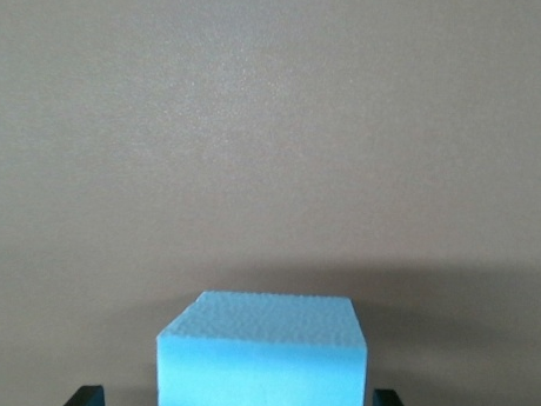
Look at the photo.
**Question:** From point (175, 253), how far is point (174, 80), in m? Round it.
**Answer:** 0.07 meters

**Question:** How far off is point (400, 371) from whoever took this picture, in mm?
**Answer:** 174 millimeters

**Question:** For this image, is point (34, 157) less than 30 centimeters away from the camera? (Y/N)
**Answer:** Y

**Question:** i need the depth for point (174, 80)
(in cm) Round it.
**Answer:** 18 centimeters

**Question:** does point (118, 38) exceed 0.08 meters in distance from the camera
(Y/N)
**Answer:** Y

